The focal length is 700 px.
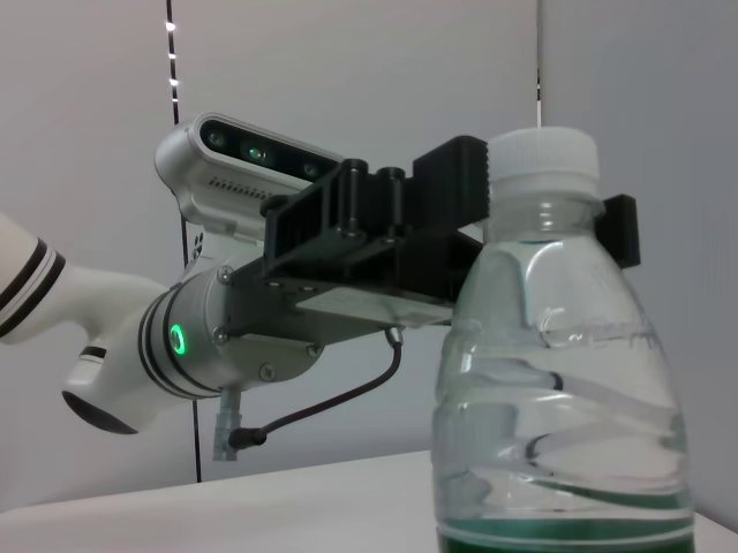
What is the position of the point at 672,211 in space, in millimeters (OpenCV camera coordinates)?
(260, -59, 618)

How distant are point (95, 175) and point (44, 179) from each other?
0.045m

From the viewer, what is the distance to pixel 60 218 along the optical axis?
681 mm

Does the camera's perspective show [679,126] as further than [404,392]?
No

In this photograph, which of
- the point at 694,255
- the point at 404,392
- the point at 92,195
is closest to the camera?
the point at 694,255

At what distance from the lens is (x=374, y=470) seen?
0.737 metres

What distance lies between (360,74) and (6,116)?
0.349 metres

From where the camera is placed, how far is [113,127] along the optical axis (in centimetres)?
68.8

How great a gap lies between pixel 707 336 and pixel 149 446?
0.534 metres

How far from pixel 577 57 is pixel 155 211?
464 mm

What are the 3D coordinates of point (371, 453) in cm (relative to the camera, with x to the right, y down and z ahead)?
(-0.5, 19.7, 78.7)

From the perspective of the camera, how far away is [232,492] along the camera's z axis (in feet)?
2.260

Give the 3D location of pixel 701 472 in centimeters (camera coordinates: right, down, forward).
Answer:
(28.1, 16.8, 60.9)

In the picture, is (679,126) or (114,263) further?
(114,263)

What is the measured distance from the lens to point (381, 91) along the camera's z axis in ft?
2.489

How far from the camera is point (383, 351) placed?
0.780 meters

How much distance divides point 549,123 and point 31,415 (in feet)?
2.040

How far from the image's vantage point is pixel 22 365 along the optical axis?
2.197 feet

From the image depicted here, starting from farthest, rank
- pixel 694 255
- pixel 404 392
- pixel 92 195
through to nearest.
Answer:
1. pixel 404 392
2. pixel 92 195
3. pixel 694 255

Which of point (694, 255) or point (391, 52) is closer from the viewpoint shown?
point (694, 255)

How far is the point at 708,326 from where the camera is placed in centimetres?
58.7

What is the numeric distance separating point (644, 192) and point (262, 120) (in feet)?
1.259

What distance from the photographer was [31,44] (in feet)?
2.177
